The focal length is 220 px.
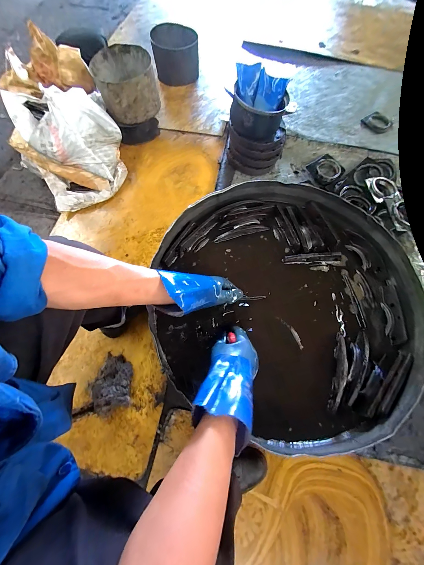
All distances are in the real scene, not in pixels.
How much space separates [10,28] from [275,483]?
3.14 metres

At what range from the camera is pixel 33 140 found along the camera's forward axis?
3.008 feet

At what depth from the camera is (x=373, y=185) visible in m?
0.96

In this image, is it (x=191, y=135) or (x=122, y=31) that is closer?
(x=191, y=135)

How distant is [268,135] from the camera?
3.048ft

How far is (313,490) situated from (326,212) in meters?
0.84

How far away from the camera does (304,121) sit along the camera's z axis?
48.55 inches

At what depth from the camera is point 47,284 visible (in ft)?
1.00

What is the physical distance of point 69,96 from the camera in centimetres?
97.8

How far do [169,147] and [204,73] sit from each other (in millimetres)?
671

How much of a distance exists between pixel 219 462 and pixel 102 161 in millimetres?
1258

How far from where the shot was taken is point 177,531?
8.37 inches

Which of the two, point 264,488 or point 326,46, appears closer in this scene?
point 264,488

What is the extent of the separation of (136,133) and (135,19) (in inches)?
50.55

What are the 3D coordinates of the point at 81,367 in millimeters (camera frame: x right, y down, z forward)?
(-475, 309, 799)

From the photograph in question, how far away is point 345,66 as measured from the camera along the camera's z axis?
4.592 feet

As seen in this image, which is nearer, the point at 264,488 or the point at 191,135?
the point at 264,488

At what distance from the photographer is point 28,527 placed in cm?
30.6

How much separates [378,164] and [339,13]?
155.0cm

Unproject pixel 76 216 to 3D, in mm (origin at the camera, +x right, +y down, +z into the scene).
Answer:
(-648, -318, 1051)

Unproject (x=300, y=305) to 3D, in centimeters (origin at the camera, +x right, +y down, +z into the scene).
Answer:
(20.7, 5.3, 51.4)

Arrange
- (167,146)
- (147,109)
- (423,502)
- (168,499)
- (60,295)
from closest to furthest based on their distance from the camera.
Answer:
(168,499) → (60,295) → (423,502) → (147,109) → (167,146)

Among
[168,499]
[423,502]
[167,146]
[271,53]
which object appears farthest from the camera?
[271,53]
